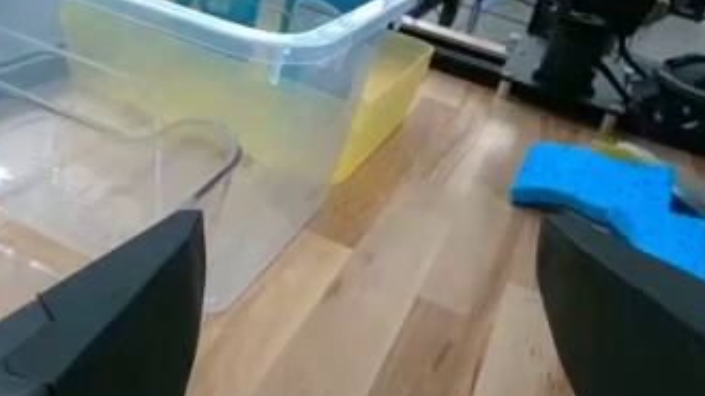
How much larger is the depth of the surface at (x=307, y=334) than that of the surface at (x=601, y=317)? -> 25.9 centimeters.
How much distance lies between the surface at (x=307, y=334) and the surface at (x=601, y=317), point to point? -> 26.9 centimeters.
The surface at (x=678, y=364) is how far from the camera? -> 7.6 centimeters.
